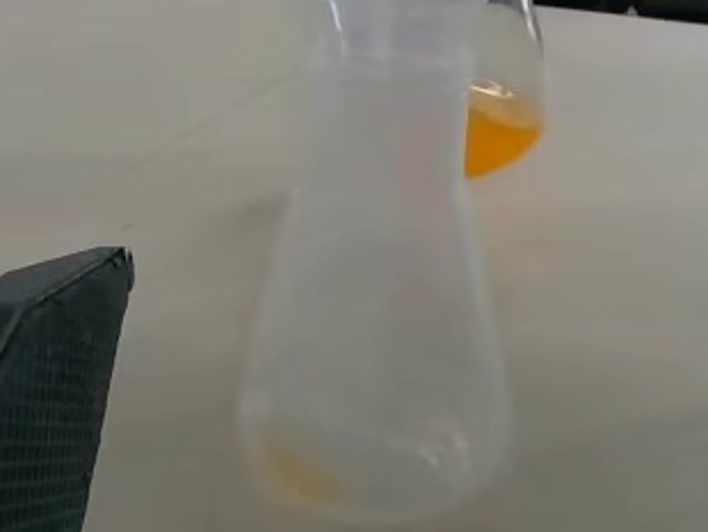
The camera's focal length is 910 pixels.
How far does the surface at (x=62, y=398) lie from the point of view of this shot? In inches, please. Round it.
3 in
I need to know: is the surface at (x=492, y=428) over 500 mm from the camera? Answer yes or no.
no
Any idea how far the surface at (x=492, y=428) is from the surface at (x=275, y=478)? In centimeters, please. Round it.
7 cm
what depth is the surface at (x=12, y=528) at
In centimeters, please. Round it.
7 cm
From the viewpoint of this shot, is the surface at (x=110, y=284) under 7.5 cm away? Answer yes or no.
no
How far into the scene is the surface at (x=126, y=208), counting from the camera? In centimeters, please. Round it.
43 cm
